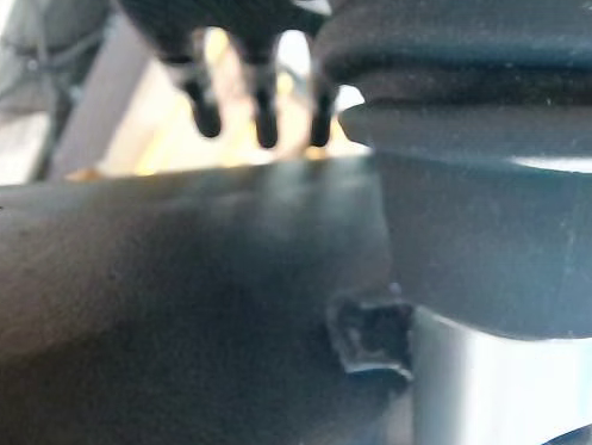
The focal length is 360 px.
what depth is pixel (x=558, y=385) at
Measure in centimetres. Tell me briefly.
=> The z-distance from the camera to pixel (x=558, y=385) is 8.0 centimetres.
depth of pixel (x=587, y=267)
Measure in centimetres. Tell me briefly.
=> The camera sees pixel (x=587, y=267) at a depth of 6.6 centimetres.
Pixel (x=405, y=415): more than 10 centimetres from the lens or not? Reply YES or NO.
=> YES.
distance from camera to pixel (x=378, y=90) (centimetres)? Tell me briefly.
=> Pixel (x=378, y=90) is at a depth of 7.4 centimetres.
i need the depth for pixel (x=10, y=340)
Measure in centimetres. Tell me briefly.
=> The distance from the camera to pixel (x=10, y=340) is 13.6 centimetres.
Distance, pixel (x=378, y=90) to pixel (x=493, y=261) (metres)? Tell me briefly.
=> The real-world distance between pixel (x=378, y=90) and pixel (x=493, y=261) is approximately 0.041 metres.
